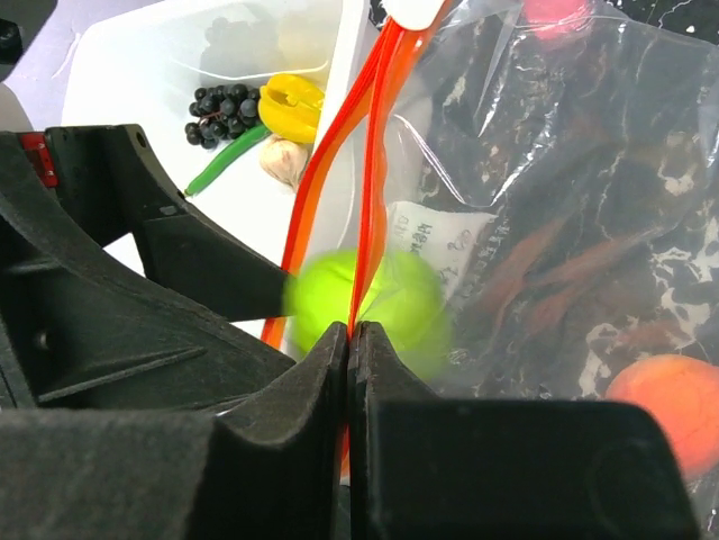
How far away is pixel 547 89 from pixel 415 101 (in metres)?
0.103

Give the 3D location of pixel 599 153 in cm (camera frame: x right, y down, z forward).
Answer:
(16.4, -7.9, 32.5)

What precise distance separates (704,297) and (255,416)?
0.304 m

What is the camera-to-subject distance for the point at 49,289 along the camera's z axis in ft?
0.485

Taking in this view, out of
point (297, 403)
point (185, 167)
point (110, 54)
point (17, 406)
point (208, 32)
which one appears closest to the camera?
point (297, 403)

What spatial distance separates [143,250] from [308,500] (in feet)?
0.625

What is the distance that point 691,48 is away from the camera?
0.304 metres

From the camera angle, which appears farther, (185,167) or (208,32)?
(185,167)

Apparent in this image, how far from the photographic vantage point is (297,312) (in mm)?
231

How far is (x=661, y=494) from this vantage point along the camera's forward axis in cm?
3.0

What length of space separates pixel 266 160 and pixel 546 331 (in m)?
0.302

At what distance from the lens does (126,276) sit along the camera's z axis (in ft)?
0.494

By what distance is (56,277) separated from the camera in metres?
0.147

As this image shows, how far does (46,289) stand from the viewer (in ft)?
0.485

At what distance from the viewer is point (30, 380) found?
142mm

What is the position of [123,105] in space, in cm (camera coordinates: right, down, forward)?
(-27.7, -19.3, 58.0)

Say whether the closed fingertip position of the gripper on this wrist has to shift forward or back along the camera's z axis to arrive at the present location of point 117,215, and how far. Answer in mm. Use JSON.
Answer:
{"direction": "forward", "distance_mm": 71}

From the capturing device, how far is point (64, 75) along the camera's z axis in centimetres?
57.9

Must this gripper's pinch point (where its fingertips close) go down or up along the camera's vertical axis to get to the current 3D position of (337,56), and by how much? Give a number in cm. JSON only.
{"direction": "up", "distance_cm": 14.7}

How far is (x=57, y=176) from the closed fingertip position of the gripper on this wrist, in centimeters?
12.5

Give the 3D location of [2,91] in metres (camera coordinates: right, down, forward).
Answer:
(-0.130, -0.065, 0.181)

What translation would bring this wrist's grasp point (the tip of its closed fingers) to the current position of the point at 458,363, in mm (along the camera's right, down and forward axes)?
(76, 50, 206)

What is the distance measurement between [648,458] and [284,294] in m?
0.212

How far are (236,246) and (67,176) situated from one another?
0.073 meters

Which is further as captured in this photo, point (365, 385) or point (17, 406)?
point (17, 406)

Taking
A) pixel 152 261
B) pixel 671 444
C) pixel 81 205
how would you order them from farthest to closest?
pixel 152 261, pixel 81 205, pixel 671 444

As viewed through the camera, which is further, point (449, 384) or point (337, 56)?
point (449, 384)
